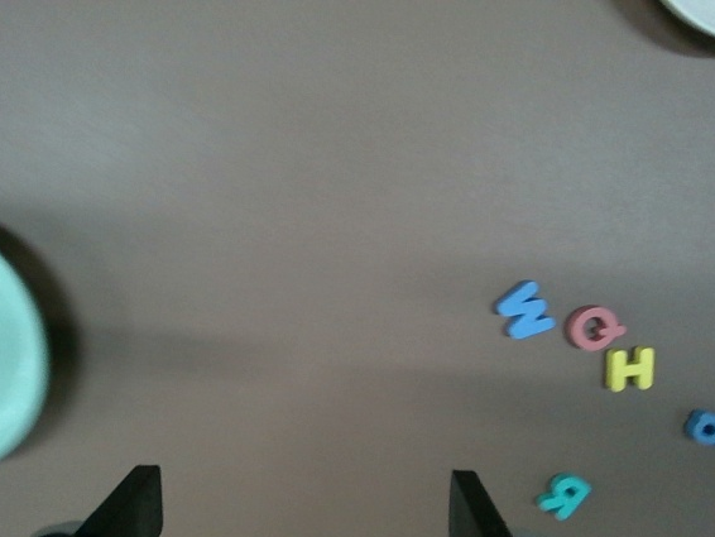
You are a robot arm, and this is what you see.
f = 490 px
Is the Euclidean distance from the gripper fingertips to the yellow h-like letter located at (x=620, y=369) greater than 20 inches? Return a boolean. false
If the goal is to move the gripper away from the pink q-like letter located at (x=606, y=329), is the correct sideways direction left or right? left
